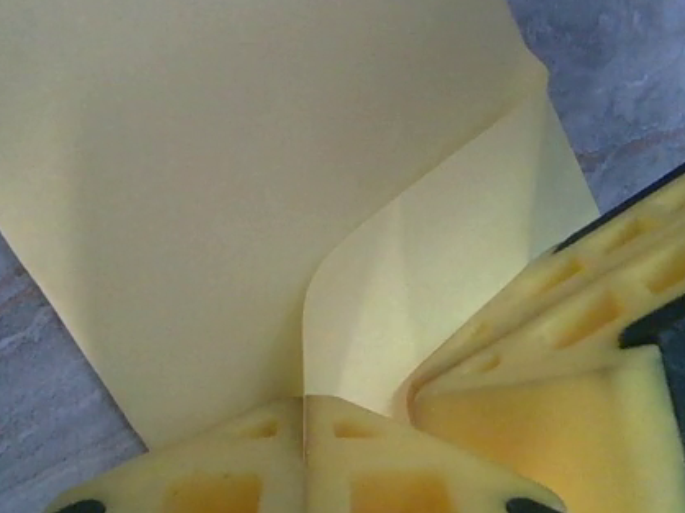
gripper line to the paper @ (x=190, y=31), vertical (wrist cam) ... 53 millimeters up
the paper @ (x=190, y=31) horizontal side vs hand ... left
